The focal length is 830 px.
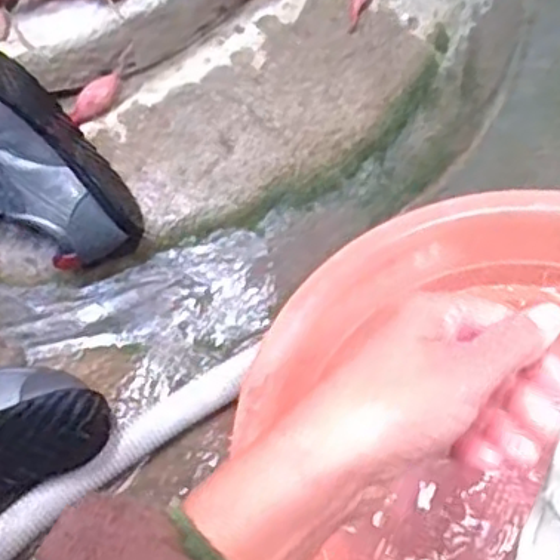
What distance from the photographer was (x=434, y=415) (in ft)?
0.966

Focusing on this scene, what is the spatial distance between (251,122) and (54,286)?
246 mm

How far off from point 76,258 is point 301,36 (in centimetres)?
32.7

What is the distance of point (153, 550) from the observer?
0.260 meters

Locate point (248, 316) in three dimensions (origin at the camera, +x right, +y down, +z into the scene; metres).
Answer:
(-0.031, 0.035, 0.803)

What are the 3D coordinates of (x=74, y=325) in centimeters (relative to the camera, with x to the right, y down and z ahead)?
(-18.9, 4.2, 77.6)

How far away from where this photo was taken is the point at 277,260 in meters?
0.815

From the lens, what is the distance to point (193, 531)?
0.922ft

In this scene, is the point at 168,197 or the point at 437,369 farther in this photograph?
the point at 168,197

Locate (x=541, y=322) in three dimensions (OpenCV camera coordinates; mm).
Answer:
(108, 18, 341)

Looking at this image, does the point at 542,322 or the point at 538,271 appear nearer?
the point at 542,322

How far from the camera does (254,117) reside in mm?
821

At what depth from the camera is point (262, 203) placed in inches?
31.96

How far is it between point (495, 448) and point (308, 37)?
597 millimetres

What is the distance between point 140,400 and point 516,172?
45.3 cm

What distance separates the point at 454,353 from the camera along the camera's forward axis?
30.9 cm

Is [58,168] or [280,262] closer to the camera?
[58,168]

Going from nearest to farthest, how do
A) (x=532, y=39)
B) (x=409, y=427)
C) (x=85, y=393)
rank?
(x=409, y=427)
(x=85, y=393)
(x=532, y=39)

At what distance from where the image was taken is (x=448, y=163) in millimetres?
875

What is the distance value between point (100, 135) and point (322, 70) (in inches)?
9.07

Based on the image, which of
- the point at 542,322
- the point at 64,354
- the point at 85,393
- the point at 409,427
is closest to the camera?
the point at 409,427

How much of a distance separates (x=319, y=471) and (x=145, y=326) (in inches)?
20.20

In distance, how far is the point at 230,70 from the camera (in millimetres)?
833
